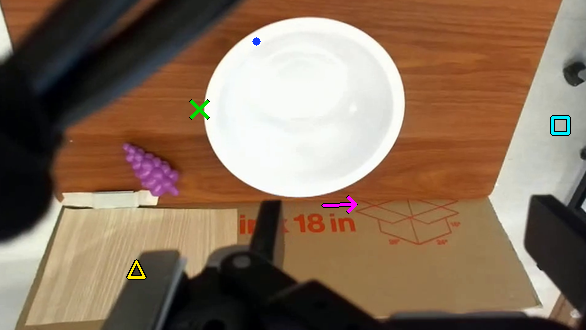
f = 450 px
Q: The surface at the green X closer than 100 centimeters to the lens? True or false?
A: True.
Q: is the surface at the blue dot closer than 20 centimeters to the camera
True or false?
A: False.
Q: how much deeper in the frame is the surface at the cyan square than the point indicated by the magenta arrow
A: 77.6 centimeters.
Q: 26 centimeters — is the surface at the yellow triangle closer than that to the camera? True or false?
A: True.
